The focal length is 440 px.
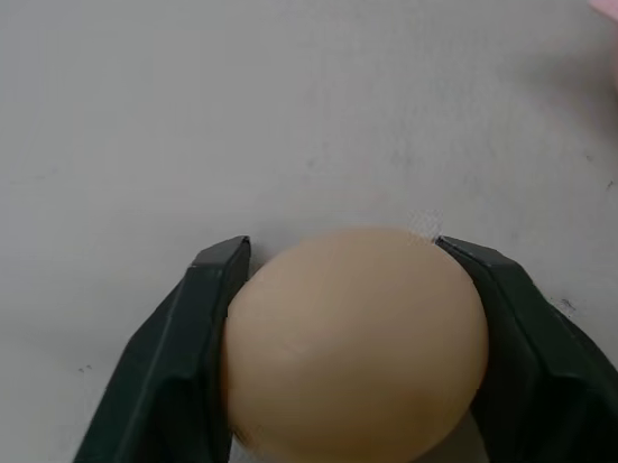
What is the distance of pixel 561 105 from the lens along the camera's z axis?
11.8cm

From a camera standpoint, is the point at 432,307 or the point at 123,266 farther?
the point at 123,266

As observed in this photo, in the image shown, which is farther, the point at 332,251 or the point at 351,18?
the point at 351,18

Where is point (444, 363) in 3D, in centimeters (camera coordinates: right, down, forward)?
(2.0, 2.0, 6.5)

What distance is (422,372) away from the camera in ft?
0.210

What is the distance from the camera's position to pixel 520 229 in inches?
3.97

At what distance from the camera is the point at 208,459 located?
0.208 ft

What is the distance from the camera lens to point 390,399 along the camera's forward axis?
6.3 cm

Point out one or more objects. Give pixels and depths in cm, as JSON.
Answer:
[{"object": "loose egg", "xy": [354, 344], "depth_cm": 6.3}]

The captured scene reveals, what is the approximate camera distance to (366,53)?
132 millimetres

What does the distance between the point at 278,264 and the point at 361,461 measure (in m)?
0.032

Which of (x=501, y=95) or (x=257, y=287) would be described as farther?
(x=501, y=95)

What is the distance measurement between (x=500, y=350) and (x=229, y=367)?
0.042 meters

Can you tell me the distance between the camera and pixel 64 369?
0.088m

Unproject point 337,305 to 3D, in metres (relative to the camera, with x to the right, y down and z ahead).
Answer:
(0.004, 0.011, 0.066)

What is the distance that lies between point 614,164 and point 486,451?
0.078 m

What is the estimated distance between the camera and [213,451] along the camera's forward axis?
6.4 cm
